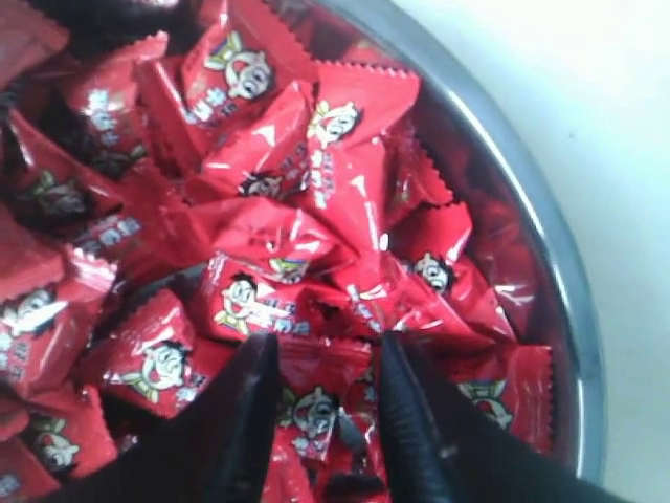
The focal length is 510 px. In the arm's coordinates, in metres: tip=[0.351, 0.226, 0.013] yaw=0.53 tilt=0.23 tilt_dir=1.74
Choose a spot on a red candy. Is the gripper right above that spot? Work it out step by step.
Red candy: pixel (47, 322)
Going straight down, the gripper lands at: (326, 347)
Gap right in the image ≈ -0.062 m
Gap up in the image ≈ 0.012 m
Image right, in the arm's axes = (cos(yaw), sin(yaw)) = (cos(0.53), sin(0.53)) = (0.863, 0.506)
Image up, in the arm's axes = (-sin(yaw), cos(yaw)) = (-0.506, 0.863)
Move = gap right × image right + gap up × image up = -0.062 × (0.863, 0.506) + 0.012 × (-0.506, 0.863) = (-0.060, -0.021) m
Goal = tip + move = (0.351, 0.226) + (-0.060, -0.021) = (0.291, 0.205) m
Distance to move = √((-0.060)² + (-0.021)²) = 0.064 m
Lined up (within 0.02 m)? 0.064 ≥ 0.02, so no
